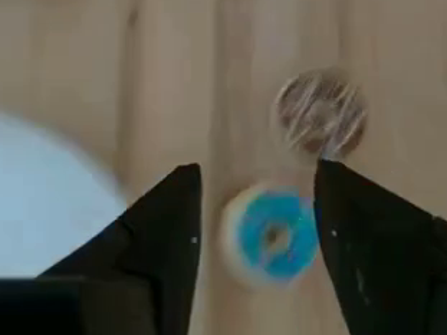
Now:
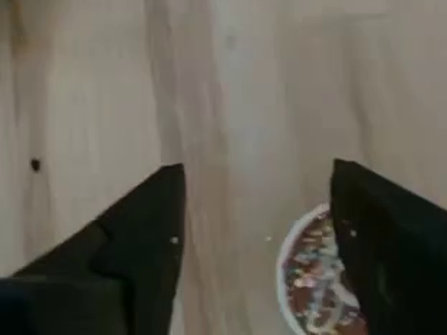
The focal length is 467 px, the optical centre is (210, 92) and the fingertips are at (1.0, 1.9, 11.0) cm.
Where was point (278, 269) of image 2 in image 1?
[273, 105]
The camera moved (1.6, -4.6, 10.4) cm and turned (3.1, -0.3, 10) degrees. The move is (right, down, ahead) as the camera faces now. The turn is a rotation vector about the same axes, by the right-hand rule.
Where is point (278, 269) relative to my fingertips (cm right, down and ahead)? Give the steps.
Match in image 1: (273, 105)
Lens distortion: small
With the camera's turn undone = (273, 105) rotated by (-3.1, 0.3, -10) degrees = (279, 119)
Shift in y = 119 - 269 = -150 px
Pixels from centre = 119 - 92 = 27 px
Depth = (focal length · move down - pixels from centre · move ahead) / shift = (467 · (-4.6) - 27 · 10.4) / (-150) = (-2148.2 - 280.8) / (-150) = -2429 / (-150) = 16.2 cm
Right of the camera = (x - centre x) · depth / focal length = (278 - 210) · 16.2 / 467 = 2.4 cm
Down from the camera = (y - centre y) · depth / focal length = (269 - 92) · 16.2 / 467 = 6.1 cm
From the fingertips = (right, down, depth) - fingertips = (2.4, 6.1, 16.2) - (1.0, 1.9, 11.0) = (1.4, 4.2, 5.2) cm
Between the fingers? no
